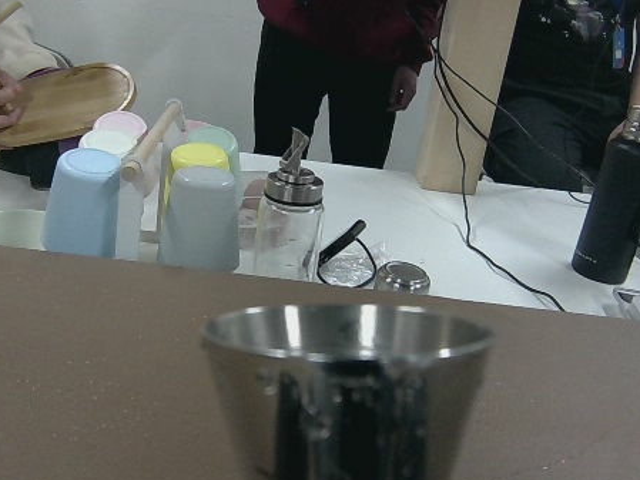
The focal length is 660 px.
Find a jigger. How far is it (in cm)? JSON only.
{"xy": [347, 399], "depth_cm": 20.2}
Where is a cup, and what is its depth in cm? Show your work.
Position in the image: (81, 211)
Opposite edges: (48, 198), (118, 204)
Span in the image = sqrt((118 - 48)^2 + (204 - 198)^2) = 70 px
Actual span: about 6.0 cm
Depth = focal length * actual span / span in the image = 660 * 6.0 / 70 = 56.6 cm
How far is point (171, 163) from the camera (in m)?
0.617
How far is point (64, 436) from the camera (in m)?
0.340
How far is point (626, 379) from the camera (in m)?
0.458
